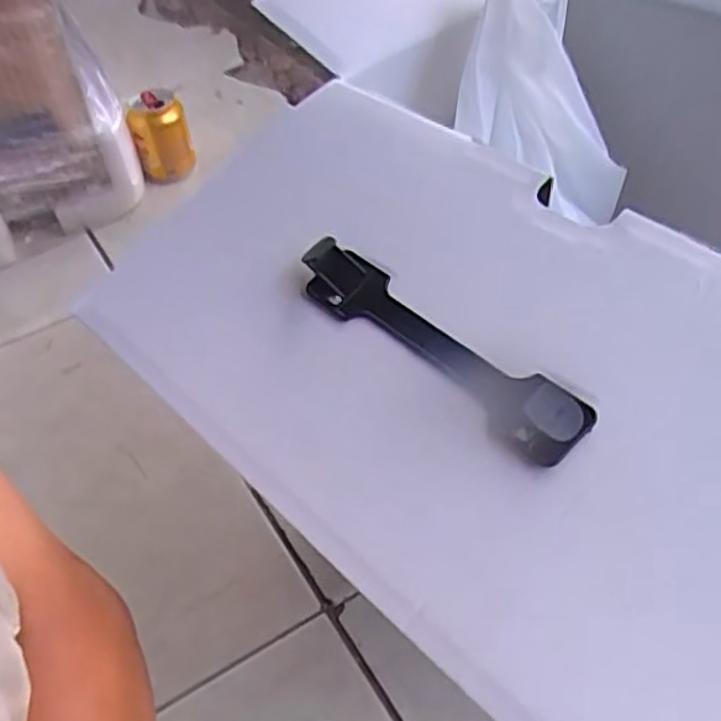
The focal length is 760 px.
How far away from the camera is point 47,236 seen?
0.81m

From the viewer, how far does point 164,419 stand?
63.9 centimetres

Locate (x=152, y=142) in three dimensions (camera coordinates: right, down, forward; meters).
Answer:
(-0.229, -0.240, 0.836)

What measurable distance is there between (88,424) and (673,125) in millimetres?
649

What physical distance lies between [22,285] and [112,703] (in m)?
0.57

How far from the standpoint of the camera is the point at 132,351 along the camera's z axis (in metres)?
0.35

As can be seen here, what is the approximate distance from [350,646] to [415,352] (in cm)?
26.6

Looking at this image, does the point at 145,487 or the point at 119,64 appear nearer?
the point at 145,487

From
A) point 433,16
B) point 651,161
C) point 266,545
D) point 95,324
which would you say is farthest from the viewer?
point 651,161

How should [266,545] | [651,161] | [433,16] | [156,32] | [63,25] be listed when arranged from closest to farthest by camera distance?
[433,16] → [266,545] → [63,25] → [651,161] → [156,32]

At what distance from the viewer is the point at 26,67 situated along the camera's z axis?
68.9 cm

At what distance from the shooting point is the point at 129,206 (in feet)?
2.76

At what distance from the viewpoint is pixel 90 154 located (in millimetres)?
779

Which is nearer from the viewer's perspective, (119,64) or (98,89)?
(98,89)

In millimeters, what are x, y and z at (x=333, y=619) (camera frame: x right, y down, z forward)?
(-18, 173, 507)

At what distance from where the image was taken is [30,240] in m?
0.81

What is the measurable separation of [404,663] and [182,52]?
2.992 ft

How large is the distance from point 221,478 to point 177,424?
7.1cm

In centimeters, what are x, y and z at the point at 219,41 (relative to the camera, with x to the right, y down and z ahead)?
(-20.6, -46.6, 110.9)

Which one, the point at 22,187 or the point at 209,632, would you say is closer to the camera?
the point at 209,632

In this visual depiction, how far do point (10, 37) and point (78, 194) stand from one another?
0.18 meters

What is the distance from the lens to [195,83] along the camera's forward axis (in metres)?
1.04

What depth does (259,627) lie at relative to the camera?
1.662ft
